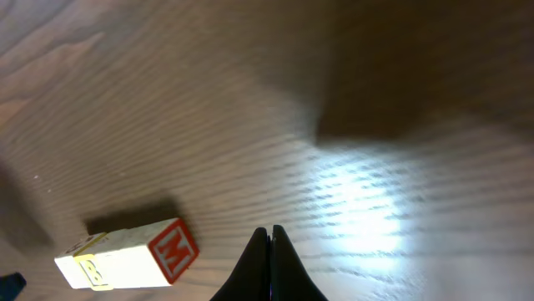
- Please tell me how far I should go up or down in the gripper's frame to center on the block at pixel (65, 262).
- Down 9.3 cm
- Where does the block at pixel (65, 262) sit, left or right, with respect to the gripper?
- Left
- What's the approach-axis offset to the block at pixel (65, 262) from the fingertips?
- Approximately 7.8 cm
